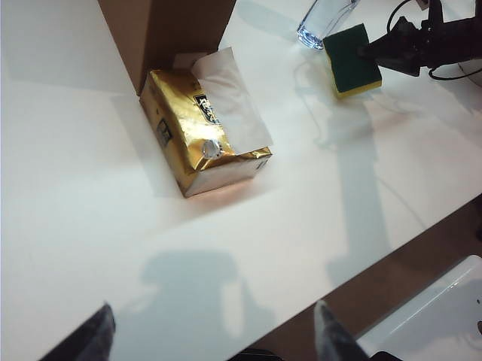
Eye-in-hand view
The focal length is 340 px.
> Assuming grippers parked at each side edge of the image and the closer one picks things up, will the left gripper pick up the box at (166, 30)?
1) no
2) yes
2
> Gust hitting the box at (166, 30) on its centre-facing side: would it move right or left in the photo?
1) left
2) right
1
